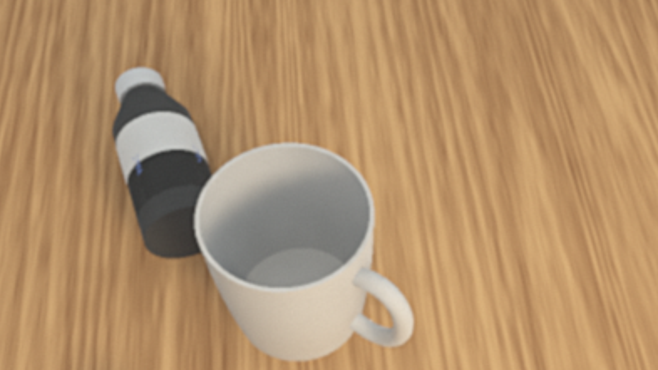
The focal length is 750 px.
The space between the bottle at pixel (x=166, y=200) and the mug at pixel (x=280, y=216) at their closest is 0.7 inches.
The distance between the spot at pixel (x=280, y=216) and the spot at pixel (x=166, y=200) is 2.5 inches.
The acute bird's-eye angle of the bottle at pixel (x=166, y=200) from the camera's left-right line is 70°.
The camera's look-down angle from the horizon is 54°.
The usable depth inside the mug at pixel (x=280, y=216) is 3.5 inches.
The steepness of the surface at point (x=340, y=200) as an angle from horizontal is 88°.
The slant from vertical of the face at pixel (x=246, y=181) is 1°.
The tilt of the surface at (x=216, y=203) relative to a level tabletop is 89°.
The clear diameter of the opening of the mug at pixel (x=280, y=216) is 3.2 inches.
